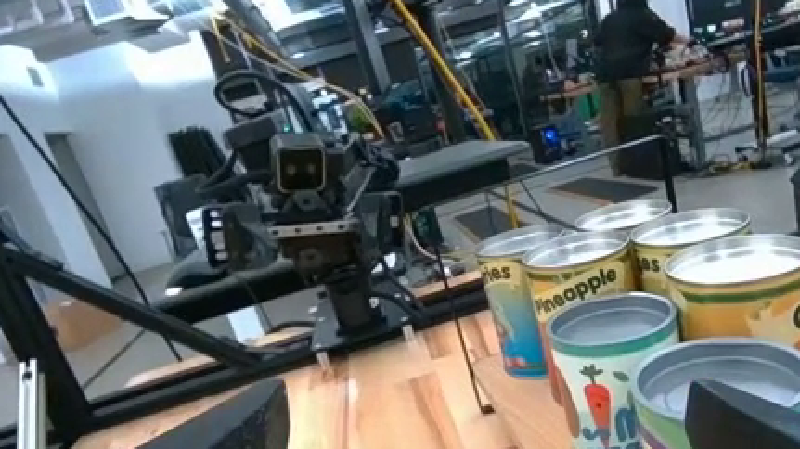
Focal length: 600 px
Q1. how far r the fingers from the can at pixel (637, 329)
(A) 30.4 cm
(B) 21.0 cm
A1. (B) 21.0 cm

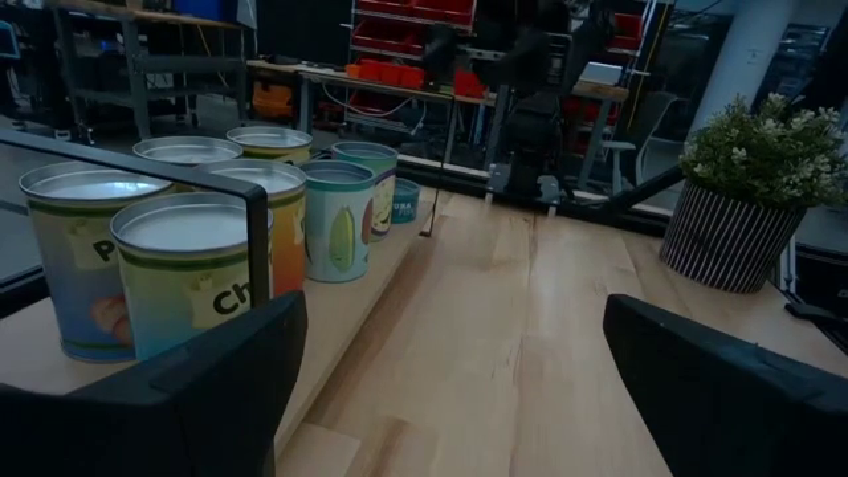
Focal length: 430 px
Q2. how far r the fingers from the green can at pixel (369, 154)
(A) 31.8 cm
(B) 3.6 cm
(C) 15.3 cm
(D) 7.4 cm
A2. (A) 31.8 cm

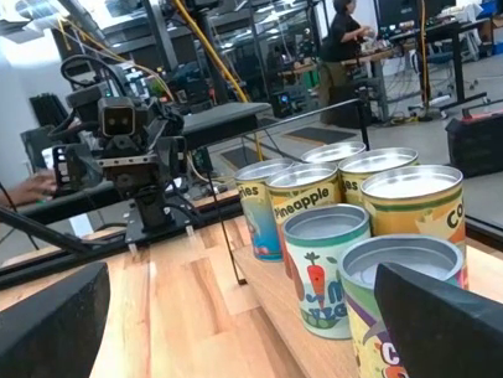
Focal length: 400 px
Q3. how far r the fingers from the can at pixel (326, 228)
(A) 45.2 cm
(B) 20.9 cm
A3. (B) 20.9 cm

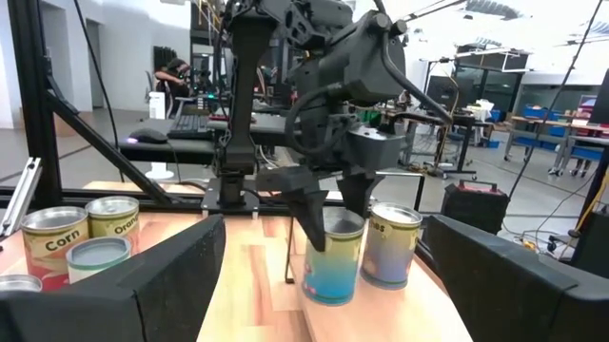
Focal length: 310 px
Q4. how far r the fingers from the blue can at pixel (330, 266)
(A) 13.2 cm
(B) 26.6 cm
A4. (B) 26.6 cm

